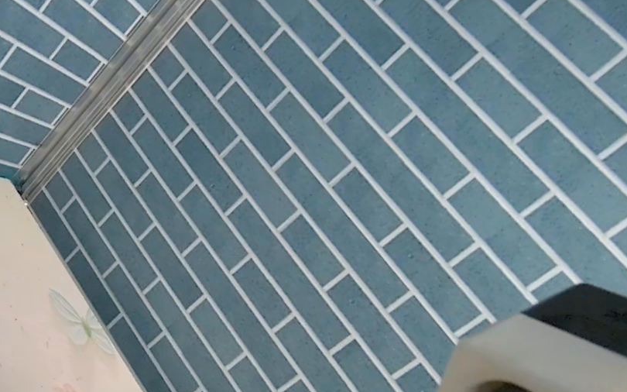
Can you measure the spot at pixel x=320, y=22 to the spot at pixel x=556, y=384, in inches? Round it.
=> about 25 inches
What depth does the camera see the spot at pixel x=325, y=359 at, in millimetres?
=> about 669 millimetres
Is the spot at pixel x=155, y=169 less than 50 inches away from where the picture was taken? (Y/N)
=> Y
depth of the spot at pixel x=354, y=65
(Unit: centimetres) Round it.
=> about 71 centimetres
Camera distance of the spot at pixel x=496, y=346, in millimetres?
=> about 130 millimetres
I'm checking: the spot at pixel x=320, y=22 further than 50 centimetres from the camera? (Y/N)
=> Y
